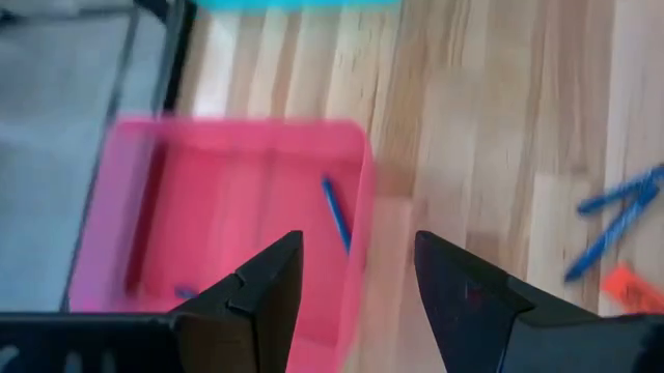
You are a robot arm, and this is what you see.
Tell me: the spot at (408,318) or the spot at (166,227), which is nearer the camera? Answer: the spot at (408,318)
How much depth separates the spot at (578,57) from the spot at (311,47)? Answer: about 3.2 inches
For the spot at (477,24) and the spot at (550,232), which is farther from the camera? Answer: the spot at (477,24)
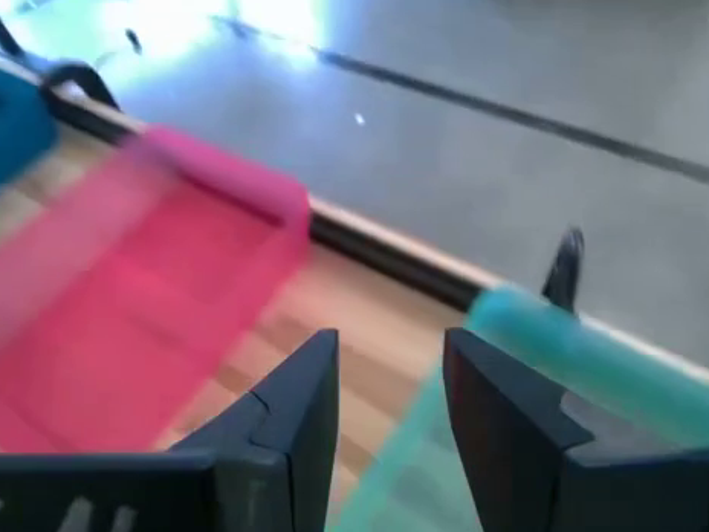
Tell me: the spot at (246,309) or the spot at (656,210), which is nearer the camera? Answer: the spot at (246,309)
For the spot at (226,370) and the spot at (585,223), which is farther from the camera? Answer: the spot at (585,223)
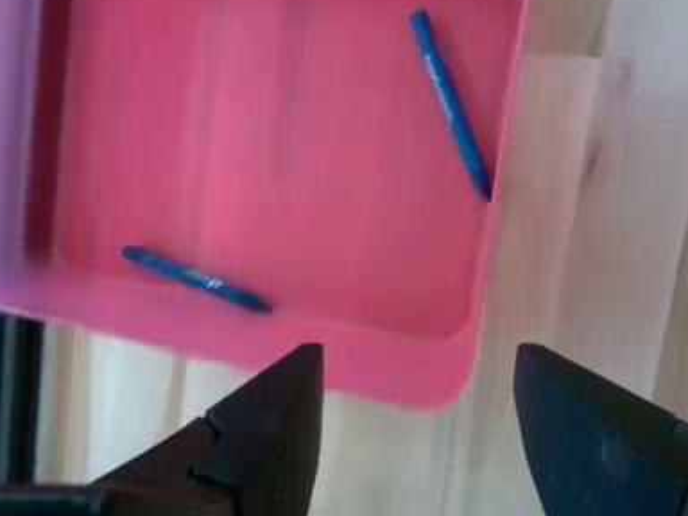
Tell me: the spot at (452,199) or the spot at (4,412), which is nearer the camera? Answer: the spot at (452,199)
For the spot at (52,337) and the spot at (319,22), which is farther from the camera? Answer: the spot at (52,337)
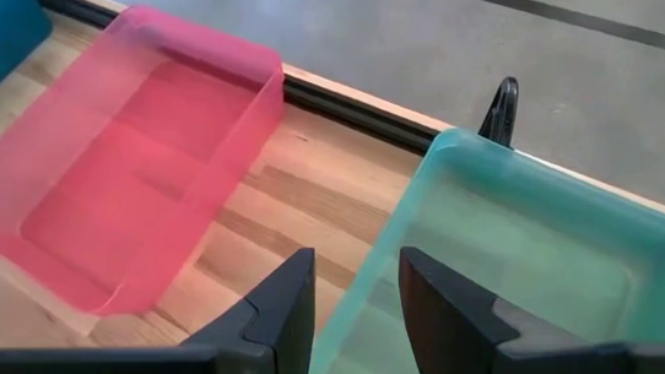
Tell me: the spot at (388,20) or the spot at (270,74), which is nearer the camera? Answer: the spot at (270,74)
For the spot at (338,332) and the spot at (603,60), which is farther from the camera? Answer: the spot at (603,60)
